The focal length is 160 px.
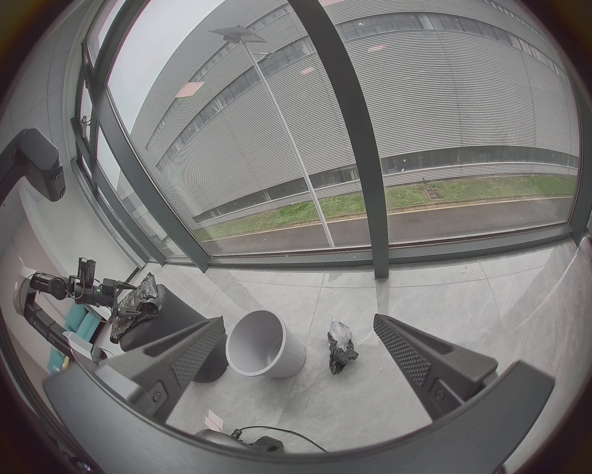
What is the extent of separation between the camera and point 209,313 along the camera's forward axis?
875mm

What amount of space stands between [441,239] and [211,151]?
1149 mm

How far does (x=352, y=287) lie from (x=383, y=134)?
626 mm

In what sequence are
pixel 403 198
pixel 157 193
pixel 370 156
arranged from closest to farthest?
pixel 370 156
pixel 403 198
pixel 157 193

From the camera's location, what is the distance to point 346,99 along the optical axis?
298 mm

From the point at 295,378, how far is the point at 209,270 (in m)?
1.100

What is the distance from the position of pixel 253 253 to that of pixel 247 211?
34.4cm

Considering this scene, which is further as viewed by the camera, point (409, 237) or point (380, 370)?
point (409, 237)

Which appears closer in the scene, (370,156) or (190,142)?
(370,156)

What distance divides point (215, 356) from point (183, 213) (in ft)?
3.114

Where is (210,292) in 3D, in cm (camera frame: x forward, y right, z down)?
(103.5, -61.5, 39.6)

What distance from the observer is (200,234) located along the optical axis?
3.639 ft

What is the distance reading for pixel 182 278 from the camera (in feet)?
4.494

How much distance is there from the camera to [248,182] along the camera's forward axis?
0.709m

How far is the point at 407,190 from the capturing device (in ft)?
1.764

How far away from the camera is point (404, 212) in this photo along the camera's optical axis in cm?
59.5

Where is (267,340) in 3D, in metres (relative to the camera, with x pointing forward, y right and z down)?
(0.591, -0.120, 0.433)

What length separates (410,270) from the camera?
0.608 metres

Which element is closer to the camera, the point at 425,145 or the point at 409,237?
the point at 425,145

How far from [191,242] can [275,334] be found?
1.041 meters

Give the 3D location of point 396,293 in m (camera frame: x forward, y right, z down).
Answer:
(0.566, 0.411, 0.230)

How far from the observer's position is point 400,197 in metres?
0.562

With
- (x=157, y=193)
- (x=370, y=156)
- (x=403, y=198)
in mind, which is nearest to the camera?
(x=370, y=156)
